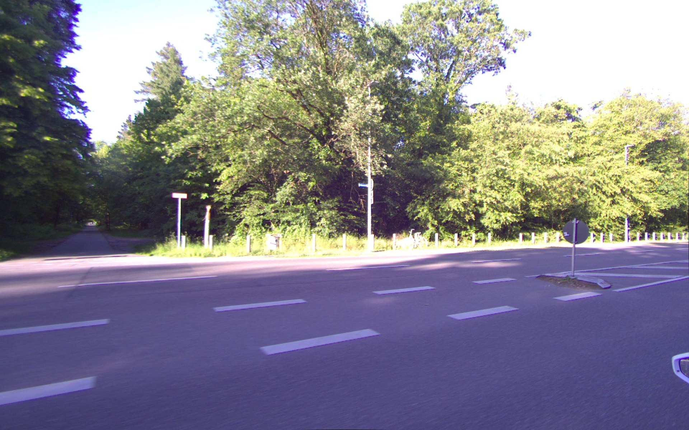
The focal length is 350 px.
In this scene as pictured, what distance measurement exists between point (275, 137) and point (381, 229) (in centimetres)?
1069

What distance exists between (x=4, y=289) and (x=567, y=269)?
535 inches

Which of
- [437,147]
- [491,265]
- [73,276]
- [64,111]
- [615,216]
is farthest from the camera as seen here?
[615,216]

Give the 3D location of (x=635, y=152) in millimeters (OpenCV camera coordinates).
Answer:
(28702, -6252, 35135)

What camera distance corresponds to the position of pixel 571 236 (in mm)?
9017

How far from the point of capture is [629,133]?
111ft

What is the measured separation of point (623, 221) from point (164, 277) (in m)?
41.7

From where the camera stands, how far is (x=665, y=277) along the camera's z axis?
950cm

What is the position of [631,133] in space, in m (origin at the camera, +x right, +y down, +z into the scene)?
(27.09, -7.75, 33.65)

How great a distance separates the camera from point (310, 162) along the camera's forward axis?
698 inches

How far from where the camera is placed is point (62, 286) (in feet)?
22.3

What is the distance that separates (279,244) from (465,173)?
13975 millimetres

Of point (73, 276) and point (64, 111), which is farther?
point (64, 111)

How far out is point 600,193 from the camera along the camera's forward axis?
3153cm

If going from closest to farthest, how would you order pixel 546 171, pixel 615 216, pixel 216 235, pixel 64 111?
1. pixel 64 111
2. pixel 216 235
3. pixel 546 171
4. pixel 615 216

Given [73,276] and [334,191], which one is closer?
[73,276]

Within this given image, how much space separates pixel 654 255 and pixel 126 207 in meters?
63.1

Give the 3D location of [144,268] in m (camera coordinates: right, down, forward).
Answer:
(-5.15, 1.25, 8.99)

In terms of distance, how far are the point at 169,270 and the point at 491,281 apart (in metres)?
7.93

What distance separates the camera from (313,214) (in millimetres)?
21894

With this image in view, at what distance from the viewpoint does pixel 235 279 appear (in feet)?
25.6

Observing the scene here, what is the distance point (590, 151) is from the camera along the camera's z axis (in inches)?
1296

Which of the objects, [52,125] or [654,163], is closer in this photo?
[52,125]
